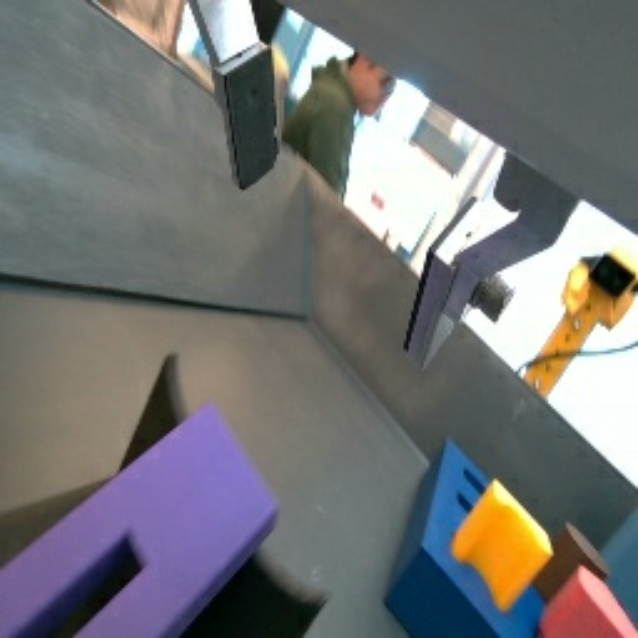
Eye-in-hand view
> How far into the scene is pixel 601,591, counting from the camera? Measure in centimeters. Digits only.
28.5
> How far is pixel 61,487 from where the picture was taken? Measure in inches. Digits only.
8.1
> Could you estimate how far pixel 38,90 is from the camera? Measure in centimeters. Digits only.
30.9
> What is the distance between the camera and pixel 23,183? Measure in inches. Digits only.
11.5
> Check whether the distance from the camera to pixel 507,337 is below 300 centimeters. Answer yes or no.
Yes.
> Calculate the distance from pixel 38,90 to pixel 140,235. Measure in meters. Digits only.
0.115
